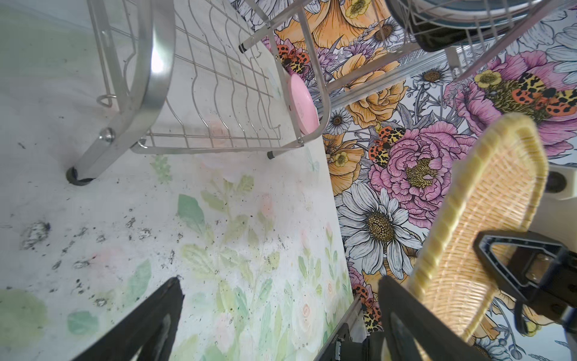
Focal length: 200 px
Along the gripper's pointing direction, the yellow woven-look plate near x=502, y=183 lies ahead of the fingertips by 4 inches.
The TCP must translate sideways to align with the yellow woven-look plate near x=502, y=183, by 8 inches right.
